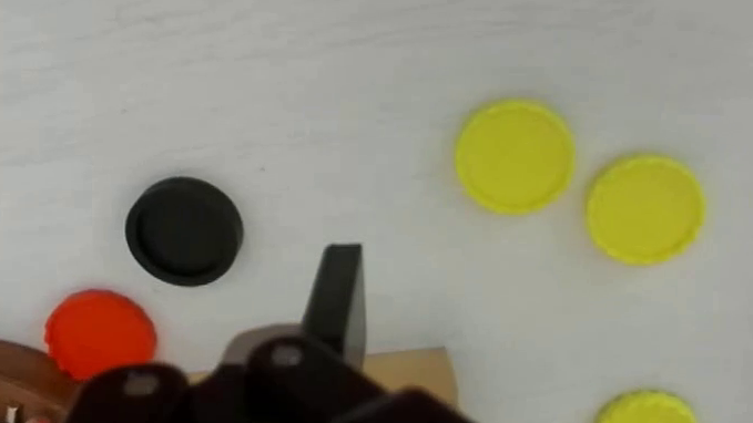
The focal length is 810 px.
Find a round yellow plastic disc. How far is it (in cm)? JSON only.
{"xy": [516, 156], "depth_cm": 21.3}
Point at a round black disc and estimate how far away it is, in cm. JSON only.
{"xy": [184, 229], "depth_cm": 22.7}
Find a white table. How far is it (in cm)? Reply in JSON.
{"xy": [342, 43], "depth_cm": 20.7}
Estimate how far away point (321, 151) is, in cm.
21.9
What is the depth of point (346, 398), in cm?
10.1
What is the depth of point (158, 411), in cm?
10.1
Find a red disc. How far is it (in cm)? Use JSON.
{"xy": [101, 332], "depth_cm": 24.2}
